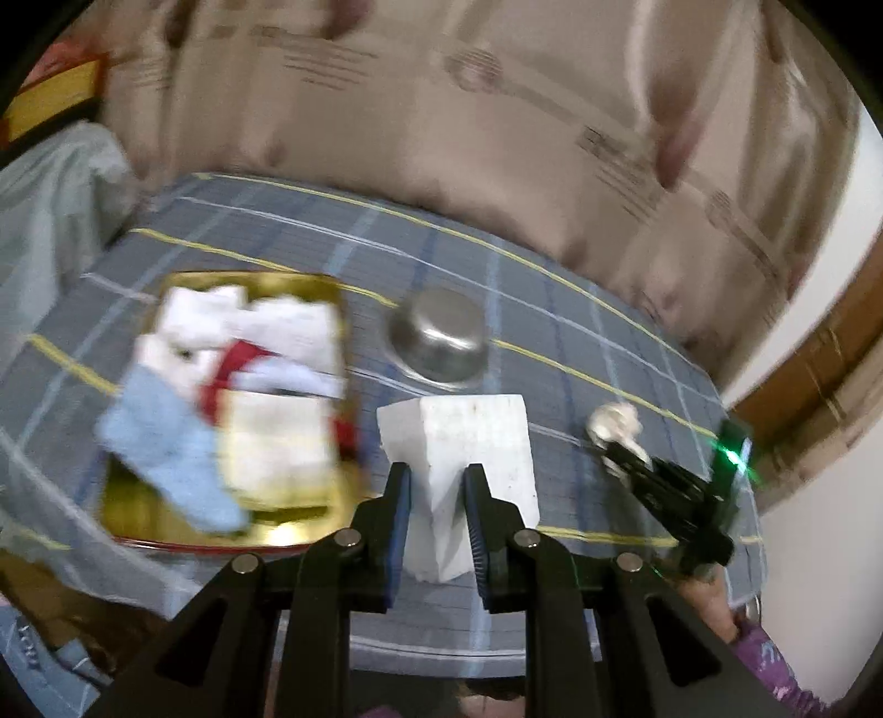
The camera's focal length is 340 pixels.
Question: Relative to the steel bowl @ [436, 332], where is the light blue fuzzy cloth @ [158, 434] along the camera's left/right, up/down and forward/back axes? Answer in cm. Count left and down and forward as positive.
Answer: [16.7, 7.8, -16.7]

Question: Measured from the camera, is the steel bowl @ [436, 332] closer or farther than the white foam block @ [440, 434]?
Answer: farther

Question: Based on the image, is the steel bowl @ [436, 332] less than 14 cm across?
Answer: Yes.

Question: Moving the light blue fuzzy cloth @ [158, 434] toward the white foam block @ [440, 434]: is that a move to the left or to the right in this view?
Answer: right

